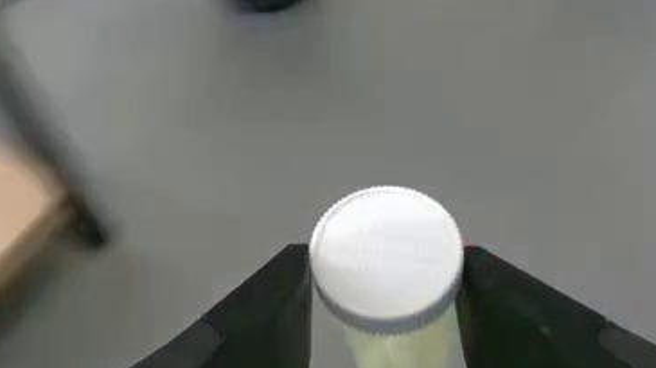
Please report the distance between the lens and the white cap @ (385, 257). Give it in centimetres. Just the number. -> 9.5
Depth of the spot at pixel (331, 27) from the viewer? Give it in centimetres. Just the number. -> 35.7
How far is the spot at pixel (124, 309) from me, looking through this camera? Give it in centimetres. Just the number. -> 26.1
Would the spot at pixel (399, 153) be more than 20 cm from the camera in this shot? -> Yes.
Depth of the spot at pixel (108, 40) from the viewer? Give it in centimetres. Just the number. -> 36.6
